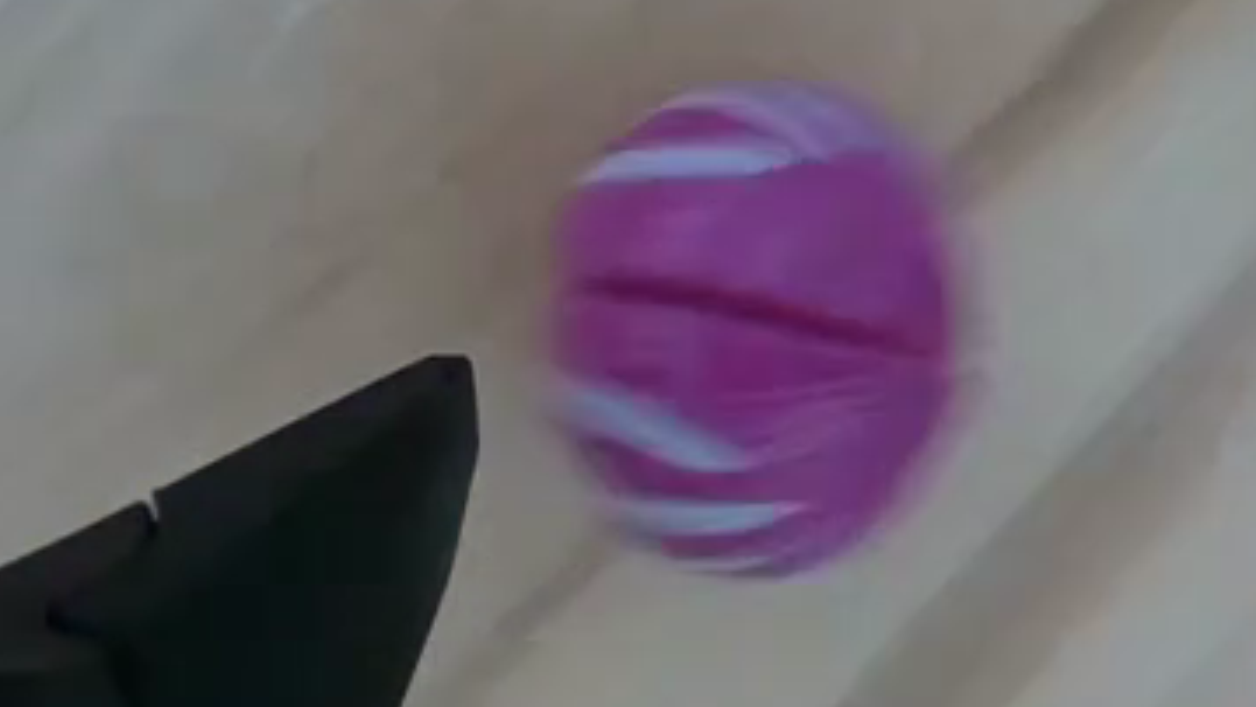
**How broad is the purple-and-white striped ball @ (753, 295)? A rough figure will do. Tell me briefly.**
The purple-and-white striped ball @ (753, 295): about 42 millimeters.

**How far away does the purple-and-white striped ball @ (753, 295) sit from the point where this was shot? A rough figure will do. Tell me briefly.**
Close to 108 millimeters.

